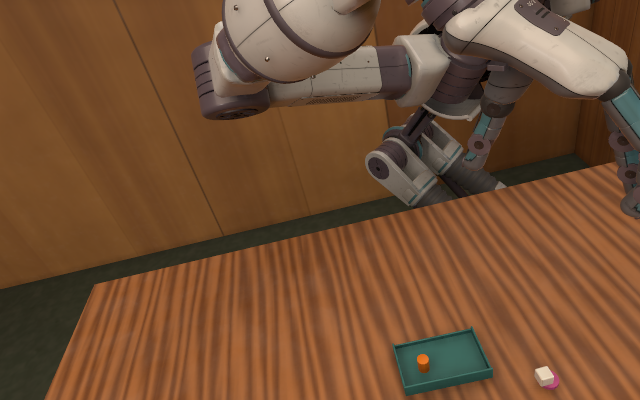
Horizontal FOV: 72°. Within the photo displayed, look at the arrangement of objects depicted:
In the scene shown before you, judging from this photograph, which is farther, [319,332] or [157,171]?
[157,171]

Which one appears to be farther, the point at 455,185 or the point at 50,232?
the point at 50,232

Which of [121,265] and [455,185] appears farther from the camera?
[121,265]

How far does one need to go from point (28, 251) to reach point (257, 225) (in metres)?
1.245

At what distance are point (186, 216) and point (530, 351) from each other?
202.6 cm

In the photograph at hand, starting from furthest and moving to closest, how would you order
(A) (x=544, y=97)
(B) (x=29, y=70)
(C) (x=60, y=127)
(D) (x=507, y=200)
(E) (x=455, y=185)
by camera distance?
(A) (x=544, y=97) > (C) (x=60, y=127) > (B) (x=29, y=70) > (E) (x=455, y=185) > (D) (x=507, y=200)

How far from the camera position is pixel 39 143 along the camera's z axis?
205.1cm

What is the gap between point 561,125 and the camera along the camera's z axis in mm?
2264

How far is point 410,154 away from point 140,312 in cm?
89.0

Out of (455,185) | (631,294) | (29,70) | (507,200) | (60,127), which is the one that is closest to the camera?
(631,294)

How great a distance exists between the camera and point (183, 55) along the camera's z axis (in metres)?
1.885

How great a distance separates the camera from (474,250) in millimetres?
784

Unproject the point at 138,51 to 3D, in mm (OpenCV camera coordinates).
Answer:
(-763, -624, 1858)

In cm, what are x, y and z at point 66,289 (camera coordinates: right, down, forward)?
(-137.7, 48.6, 240.2)

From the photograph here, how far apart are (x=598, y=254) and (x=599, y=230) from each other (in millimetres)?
60

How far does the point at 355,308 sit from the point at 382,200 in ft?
5.586

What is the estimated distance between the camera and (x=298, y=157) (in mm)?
2225

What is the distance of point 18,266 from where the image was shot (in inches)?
96.61

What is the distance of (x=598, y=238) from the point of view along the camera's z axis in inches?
29.30

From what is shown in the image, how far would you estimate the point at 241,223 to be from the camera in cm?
243.0

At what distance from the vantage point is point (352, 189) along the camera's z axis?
237.0cm

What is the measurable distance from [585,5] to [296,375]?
109.4 centimetres

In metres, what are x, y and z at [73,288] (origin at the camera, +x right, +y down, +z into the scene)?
(-1.335, 0.479, 2.396)
